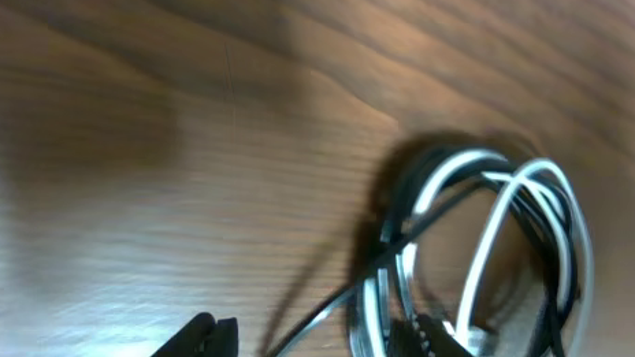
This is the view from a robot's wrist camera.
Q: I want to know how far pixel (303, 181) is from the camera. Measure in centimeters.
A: Approximately 15.0 centimetres.
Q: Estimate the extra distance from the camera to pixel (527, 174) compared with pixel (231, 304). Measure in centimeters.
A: Something like 3.5 centimetres.
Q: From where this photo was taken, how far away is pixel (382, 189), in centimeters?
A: Its depth is about 16.6 centimetres.
